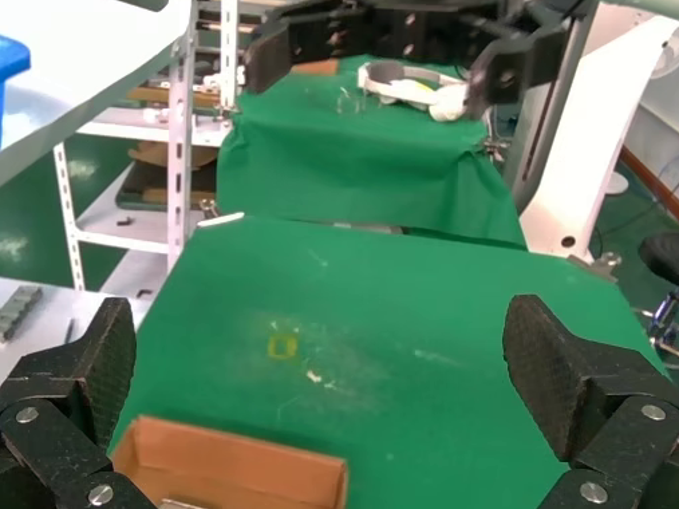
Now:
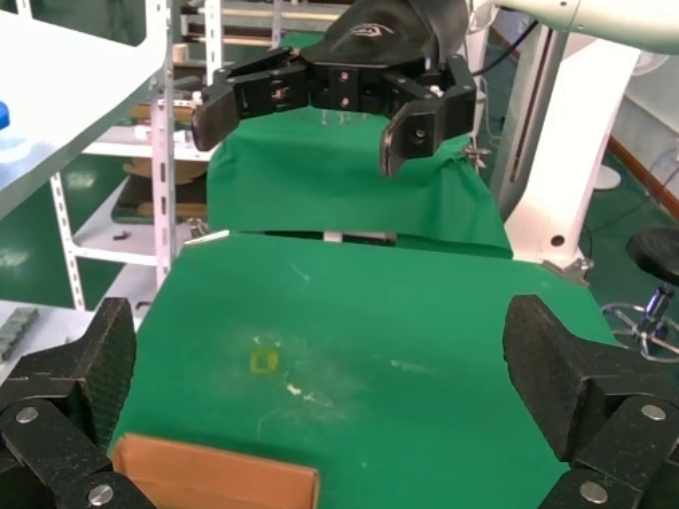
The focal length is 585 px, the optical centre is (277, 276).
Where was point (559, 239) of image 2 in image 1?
[569, 240]
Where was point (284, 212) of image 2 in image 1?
[295, 201]
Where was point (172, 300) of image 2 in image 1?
[184, 282]
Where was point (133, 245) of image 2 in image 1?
[137, 231]
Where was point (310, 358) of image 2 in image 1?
[330, 345]
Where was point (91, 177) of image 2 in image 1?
[93, 165]
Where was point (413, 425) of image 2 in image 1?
[440, 418]
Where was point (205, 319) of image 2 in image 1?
[220, 302]
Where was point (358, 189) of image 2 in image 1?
[372, 180]
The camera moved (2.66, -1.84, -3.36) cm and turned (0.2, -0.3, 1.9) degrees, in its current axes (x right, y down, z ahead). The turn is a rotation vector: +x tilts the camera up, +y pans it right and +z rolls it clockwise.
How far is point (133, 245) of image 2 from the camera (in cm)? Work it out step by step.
Match in image 1: (137, 231)
Lens distortion: small
Corrected for the turn = (137, 231) rotated by (-0.2, 0.3, -1.9) degrees = (139, 238)
Parallax in y = 238 - 245 = -7 px, too small to triangulate
Depth ≈ 168.4 cm
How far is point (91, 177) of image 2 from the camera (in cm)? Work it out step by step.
Match in image 1: (93, 165)
Lens distortion: small
Corrected for the turn = (93, 165) rotated by (-0.2, 0.3, -1.9) degrees = (93, 173)
Parallax in y = 173 - 177 = -4 px, too small to triangulate
Depth ≈ 286.6 cm
